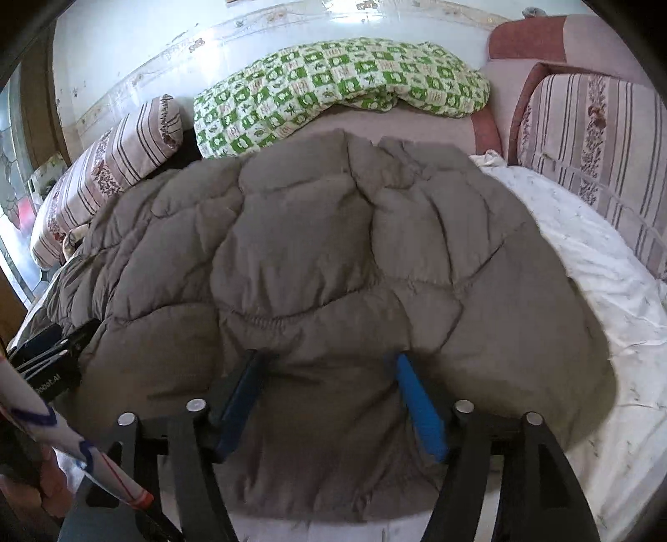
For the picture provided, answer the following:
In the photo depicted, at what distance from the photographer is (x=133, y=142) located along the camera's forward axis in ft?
1.545

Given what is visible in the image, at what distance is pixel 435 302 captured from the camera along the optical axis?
4.91 inches

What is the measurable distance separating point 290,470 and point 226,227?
144mm

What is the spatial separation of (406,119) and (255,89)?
0.350m

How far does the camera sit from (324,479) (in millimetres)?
84

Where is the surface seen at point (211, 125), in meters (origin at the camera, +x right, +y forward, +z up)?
(-0.282, 0.473, 0.387)

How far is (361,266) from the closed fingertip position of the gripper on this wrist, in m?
0.052

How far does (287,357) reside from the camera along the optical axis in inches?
4.64

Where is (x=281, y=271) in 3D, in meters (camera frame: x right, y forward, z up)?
(-0.025, 0.133, 0.009)

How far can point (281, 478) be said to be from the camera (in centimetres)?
8.3

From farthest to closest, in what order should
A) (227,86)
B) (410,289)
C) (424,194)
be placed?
(227,86) > (424,194) > (410,289)

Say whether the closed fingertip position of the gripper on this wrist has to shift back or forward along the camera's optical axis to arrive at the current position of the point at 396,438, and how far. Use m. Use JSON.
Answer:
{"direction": "back", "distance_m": 0.035}

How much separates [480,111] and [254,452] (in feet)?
2.484

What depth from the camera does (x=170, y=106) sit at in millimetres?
505

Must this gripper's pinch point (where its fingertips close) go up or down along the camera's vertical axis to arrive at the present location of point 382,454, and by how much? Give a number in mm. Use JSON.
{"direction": "down", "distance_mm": 34}

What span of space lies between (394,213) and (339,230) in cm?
3.8

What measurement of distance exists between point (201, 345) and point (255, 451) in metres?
0.061

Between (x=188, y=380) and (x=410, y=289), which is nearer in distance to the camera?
(x=188, y=380)

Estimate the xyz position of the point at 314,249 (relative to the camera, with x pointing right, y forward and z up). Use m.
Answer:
(-0.008, 0.137, 0.021)

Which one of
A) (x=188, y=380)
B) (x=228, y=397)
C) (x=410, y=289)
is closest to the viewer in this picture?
(x=228, y=397)

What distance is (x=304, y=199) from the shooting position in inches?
5.96

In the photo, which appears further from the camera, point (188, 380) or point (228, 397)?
point (188, 380)

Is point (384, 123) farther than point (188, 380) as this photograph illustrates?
Yes

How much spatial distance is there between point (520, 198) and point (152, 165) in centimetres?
91.0

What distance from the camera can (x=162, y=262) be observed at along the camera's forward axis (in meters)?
0.138

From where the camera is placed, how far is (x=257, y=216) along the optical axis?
152 millimetres

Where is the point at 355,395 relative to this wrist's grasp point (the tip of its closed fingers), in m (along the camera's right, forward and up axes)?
(0.011, -0.023, -0.011)
